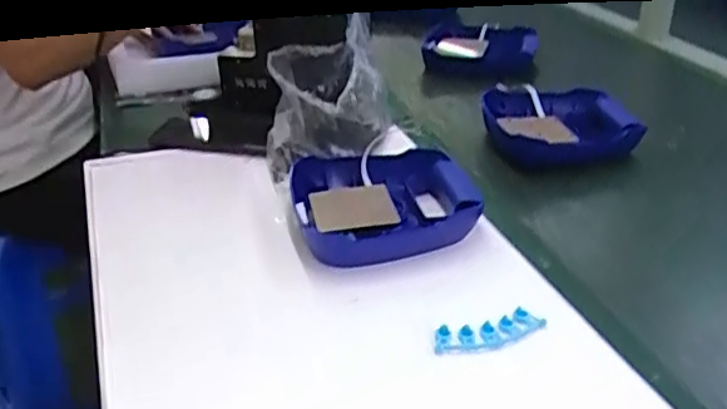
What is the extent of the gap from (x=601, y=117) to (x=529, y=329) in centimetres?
41.9

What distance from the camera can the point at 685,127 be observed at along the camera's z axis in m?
0.937

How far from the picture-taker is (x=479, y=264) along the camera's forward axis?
695 millimetres

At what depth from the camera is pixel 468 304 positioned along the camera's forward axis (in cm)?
72.3

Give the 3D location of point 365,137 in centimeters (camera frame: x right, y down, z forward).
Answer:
(0.2, -7.4, 79.8)

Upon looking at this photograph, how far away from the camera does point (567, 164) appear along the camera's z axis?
86.5 cm

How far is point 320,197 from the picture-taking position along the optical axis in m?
0.747

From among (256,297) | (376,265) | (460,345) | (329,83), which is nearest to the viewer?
(460,345)

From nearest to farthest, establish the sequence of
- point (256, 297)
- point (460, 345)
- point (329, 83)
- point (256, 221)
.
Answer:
point (460, 345)
point (329, 83)
point (256, 221)
point (256, 297)

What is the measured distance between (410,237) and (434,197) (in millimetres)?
101

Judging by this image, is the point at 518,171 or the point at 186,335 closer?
the point at 518,171

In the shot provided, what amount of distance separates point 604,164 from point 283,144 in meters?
0.387

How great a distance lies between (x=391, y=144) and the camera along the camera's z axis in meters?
0.829

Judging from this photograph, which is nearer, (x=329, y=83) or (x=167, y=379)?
(x=329, y=83)

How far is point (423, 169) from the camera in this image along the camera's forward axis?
0.768 metres

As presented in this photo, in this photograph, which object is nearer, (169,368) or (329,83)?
(329,83)

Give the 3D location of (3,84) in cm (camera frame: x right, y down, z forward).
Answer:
(-47.1, -15.7, 94.4)

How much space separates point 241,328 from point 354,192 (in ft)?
2.172

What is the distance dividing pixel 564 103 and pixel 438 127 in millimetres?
175

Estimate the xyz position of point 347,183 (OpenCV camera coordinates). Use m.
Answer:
(-0.017, -0.022, 0.784)

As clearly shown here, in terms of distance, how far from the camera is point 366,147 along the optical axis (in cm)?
80.1

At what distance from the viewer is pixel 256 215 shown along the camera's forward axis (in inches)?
40.89

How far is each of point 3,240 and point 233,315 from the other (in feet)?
1.317
